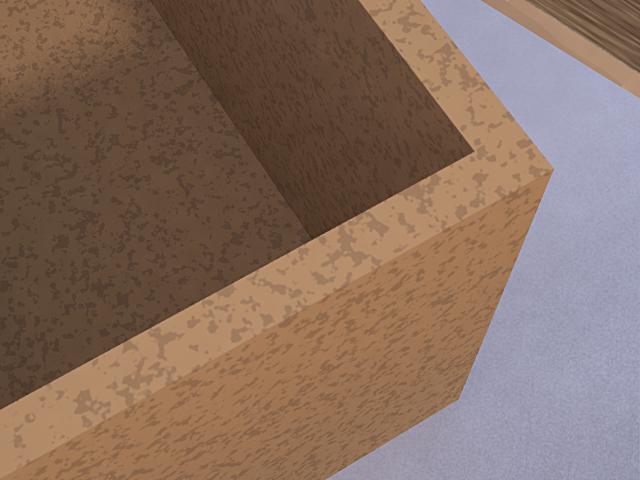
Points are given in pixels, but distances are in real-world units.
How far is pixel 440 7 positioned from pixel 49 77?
0.383 ft

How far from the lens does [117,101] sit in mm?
336

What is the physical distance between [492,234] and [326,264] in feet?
0.114

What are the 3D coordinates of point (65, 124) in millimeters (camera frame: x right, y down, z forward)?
(-71, -32, 332)

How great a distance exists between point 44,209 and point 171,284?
0.041 m

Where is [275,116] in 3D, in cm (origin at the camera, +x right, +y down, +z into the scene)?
(-1.1, -3.0, 29.2)

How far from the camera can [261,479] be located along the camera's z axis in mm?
257

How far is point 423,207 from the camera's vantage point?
0.192 meters

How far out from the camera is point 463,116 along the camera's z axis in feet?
0.654

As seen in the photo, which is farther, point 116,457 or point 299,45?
point 299,45

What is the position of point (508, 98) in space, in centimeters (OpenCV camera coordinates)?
(5.4, -4.1, 34.3)

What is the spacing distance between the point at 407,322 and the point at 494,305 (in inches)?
1.27

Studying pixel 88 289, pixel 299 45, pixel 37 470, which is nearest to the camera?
pixel 37 470

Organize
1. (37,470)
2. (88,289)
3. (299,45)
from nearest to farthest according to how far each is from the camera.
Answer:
(37,470) < (299,45) < (88,289)

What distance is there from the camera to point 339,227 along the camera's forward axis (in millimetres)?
190

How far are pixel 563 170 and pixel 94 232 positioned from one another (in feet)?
0.427

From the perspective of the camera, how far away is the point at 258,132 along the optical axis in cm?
31.4

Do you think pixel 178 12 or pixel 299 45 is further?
pixel 178 12

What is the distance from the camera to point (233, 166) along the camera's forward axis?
12.90 inches

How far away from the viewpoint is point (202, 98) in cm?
33.7

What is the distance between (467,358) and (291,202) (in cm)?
7.3

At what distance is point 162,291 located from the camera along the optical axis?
31.1 cm

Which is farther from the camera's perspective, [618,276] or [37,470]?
[618,276]
